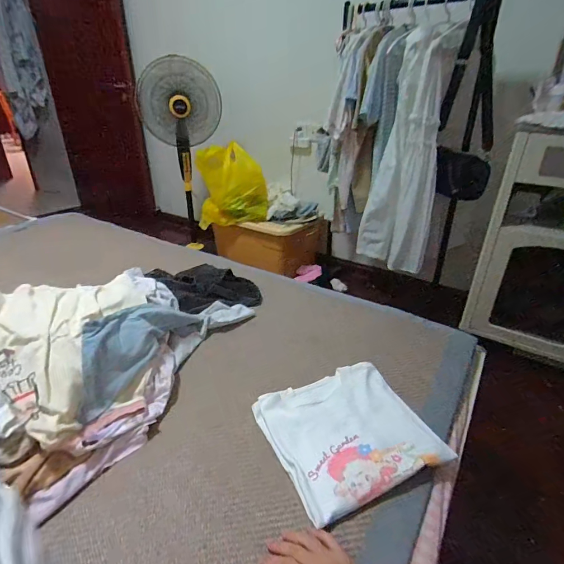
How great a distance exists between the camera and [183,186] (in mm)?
2444

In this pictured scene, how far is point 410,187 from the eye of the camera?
146.7cm

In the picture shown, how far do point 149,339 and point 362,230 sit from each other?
117.3cm

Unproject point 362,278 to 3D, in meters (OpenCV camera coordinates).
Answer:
(0.440, -0.020, 1.949)

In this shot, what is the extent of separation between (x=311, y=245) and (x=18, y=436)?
64.84 inches

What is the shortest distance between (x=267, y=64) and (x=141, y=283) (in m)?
1.655

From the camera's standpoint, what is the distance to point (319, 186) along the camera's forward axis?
2146 mm

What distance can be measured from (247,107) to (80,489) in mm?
2110

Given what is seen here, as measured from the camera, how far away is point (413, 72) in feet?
4.494

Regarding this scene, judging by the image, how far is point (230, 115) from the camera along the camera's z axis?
7.163ft

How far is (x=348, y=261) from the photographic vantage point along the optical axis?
6.449 ft

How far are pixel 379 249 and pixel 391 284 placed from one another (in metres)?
0.294

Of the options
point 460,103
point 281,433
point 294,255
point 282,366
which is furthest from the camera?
point 294,255

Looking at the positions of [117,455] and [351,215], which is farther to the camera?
[351,215]

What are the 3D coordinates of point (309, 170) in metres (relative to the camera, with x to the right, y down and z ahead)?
(0.165, -0.681, 2.167)

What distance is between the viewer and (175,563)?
458 mm

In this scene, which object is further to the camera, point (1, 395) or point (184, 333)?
point (184, 333)

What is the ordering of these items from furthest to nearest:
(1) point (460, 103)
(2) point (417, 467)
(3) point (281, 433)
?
(1) point (460, 103)
(3) point (281, 433)
(2) point (417, 467)

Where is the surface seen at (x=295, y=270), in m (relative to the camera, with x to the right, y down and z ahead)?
(0.080, -0.067, 2.076)

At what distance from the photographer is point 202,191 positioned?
240.9 cm

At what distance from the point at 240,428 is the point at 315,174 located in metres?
1.774

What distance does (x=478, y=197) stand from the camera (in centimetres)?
147.9

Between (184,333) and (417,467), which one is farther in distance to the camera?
(184,333)
